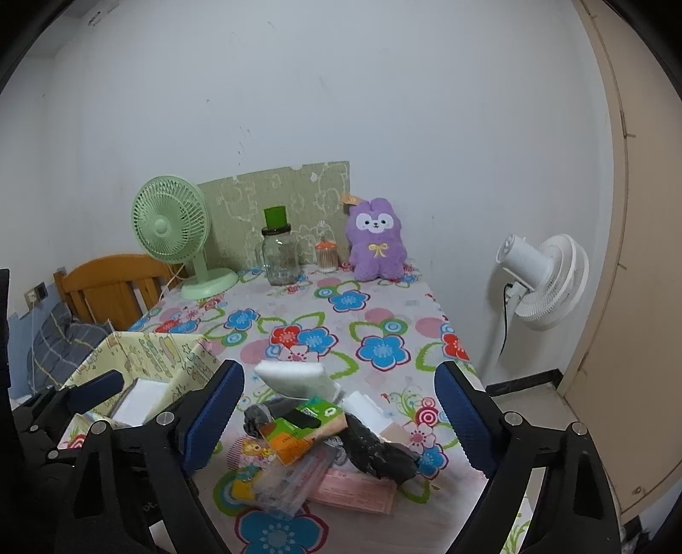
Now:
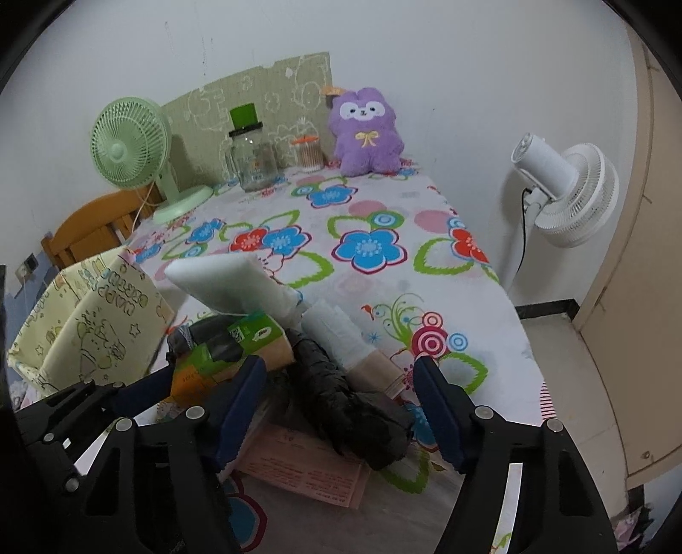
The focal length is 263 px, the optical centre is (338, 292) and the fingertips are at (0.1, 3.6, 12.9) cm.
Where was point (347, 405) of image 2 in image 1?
[383, 449]
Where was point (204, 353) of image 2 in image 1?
[288, 424]
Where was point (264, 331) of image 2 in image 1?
[331, 410]
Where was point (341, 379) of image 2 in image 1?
[377, 437]
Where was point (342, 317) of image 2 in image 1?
[370, 401]
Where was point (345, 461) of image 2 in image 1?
[380, 485]
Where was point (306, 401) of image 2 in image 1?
[355, 450]
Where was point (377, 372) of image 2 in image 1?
[395, 435]
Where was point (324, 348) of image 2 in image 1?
[361, 420]
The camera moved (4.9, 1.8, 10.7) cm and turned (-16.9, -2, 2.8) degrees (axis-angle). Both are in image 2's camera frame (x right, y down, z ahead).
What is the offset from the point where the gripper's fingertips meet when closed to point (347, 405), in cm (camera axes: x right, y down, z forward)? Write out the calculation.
Same point in image 1: (383, 449)
Lens distortion: too large to triangulate
Estimated depth ~ 11.8 cm
Right of the camera ~ 0.4 cm
Down from the camera ~ 5.5 cm
From the fingertips = (right, down, depth) - fingertips = (0.4, 5.5, 11.8) - (0.1, 3.6, 12.9) = (0.3, 1.9, -1.1) cm
Between the fingers? maybe
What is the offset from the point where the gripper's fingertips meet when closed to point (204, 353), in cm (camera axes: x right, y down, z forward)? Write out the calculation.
Same point in image 1: (288, 424)
Lens distortion: too large to triangulate
Estimated depth ~ 13.4 cm
Right of the camera ~ -7.7 cm
Down from the camera ~ 3.5 cm
From the fingertips = (right, down, depth) - fingertips = (-7.7, 3.5, 13.4) - (0.1, 3.6, 12.9) = (-7.8, -0.1, 0.5) cm
Between the fingers? no
